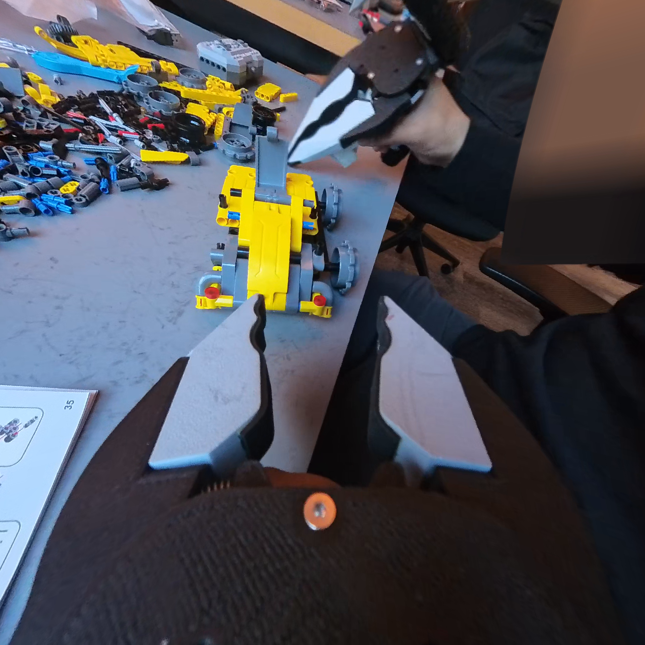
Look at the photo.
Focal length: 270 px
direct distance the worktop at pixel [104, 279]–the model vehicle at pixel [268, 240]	10.6 centimeters.
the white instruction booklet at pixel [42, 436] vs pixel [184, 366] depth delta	3.0 centimeters.
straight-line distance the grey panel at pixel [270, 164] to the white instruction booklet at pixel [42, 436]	20.7 centimeters.
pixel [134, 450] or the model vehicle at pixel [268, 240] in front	Pixel [134, 450].
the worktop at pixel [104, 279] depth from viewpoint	16.9 centimeters.
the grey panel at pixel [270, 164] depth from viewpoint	20.4 centimeters.
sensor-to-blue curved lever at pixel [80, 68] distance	29.1 centimeters.
